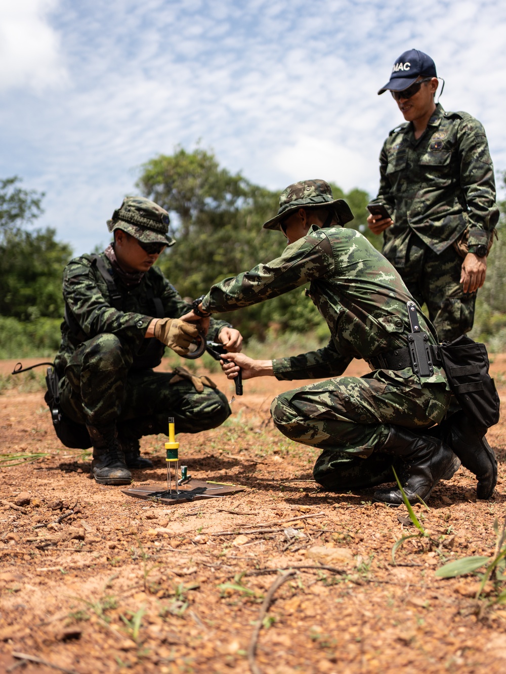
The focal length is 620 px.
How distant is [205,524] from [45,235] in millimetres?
21934

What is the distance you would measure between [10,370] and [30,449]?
244 inches

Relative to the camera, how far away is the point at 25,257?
2167 cm

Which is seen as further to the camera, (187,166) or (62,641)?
(187,166)

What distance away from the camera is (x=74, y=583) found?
2.10m

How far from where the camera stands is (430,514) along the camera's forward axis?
9.07 ft

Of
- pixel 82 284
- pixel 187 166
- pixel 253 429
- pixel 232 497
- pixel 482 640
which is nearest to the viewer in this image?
pixel 482 640

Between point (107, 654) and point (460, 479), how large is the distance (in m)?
2.49

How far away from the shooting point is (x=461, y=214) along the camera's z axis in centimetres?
405

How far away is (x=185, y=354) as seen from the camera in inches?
150

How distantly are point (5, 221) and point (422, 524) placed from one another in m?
22.0

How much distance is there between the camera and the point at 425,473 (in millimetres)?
2975

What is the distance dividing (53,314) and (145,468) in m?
17.3

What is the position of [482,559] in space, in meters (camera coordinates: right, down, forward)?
(0.75, 0.72, 2.00)

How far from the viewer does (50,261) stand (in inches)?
870

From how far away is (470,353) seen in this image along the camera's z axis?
2.91 meters

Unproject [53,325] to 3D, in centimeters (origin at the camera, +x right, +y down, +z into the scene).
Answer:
(-568, -32, 1752)

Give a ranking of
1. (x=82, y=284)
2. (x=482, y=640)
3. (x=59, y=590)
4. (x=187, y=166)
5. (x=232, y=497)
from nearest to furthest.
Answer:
(x=482, y=640), (x=59, y=590), (x=232, y=497), (x=82, y=284), (x=187, y=166)

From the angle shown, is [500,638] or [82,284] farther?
[82,284]

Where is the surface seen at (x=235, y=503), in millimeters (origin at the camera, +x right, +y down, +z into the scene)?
(-87, 832, 3076)

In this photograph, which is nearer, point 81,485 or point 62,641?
point 62,641

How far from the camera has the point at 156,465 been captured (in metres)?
4.29

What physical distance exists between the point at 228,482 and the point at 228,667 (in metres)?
2.06
